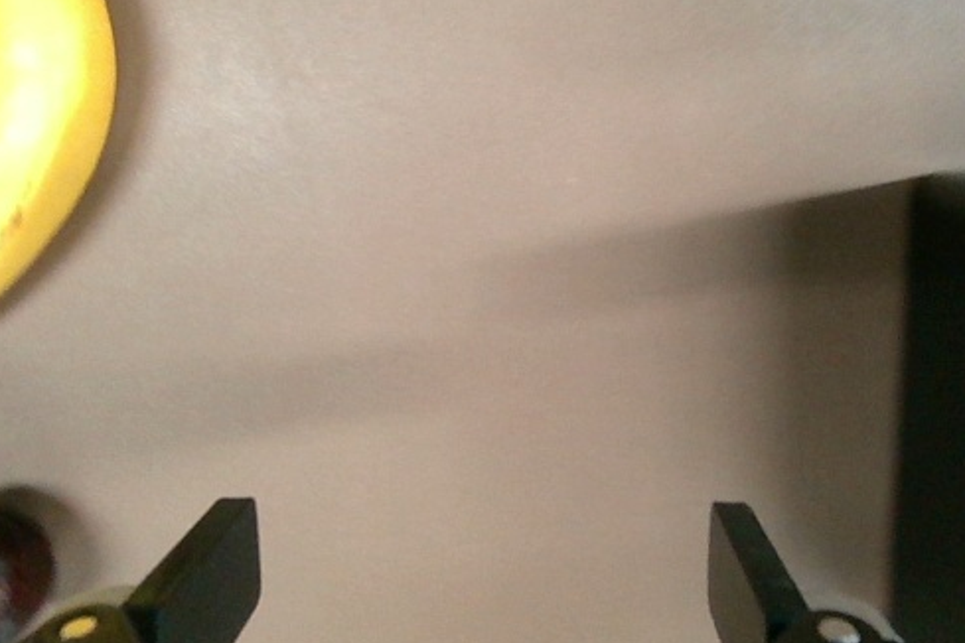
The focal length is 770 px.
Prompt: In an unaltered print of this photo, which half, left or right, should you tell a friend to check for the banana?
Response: Left.

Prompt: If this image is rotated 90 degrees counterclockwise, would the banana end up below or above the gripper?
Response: Below.

